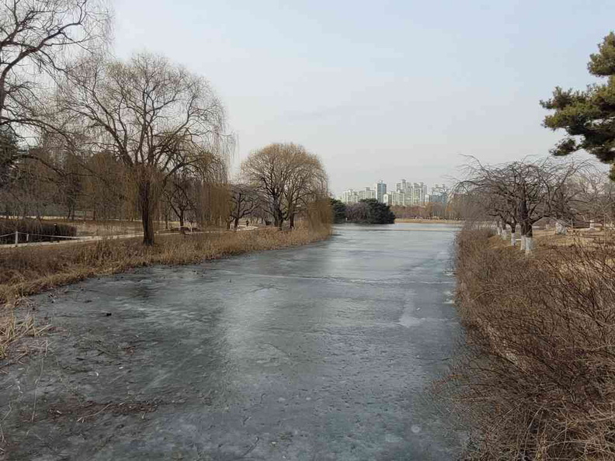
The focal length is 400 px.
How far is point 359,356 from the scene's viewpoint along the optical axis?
17.6 feet

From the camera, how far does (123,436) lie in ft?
10.7

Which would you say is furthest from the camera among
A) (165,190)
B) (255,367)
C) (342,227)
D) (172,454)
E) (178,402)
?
(342,227)

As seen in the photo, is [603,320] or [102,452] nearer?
[603,320]

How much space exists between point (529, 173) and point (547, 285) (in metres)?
10.0

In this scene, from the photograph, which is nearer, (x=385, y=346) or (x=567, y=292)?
(x=567, y=292)

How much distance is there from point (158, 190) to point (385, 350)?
12.3 m

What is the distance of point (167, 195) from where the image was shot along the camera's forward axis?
642 inches

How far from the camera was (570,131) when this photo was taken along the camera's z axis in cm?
1138

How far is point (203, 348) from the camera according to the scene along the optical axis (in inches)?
223

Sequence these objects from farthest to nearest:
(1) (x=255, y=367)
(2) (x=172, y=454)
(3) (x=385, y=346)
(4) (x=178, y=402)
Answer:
(3) (x=385, y=346) > (1) (x=255, y=367) > (4) (x=178, y=402) > (2) (x=172, y=454)

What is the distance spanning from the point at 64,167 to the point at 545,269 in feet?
37.2

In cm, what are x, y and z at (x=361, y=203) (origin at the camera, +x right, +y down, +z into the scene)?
(974, -483, 7300)

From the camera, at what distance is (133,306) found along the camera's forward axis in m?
8.32

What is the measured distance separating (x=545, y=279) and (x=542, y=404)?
113 cm

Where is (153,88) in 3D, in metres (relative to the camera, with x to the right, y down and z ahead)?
(-5.99, -5.50, 15.71)

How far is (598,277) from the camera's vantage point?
8.24 feet

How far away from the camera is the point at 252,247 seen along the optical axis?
21312 mm

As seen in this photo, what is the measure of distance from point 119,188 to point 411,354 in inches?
451

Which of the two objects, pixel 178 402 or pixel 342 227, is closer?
pixel 178 402

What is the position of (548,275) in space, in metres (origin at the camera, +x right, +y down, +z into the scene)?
(1.85, 0.35, 3.11)

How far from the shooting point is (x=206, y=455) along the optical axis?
3.02 m

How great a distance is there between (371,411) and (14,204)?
9.34 metres
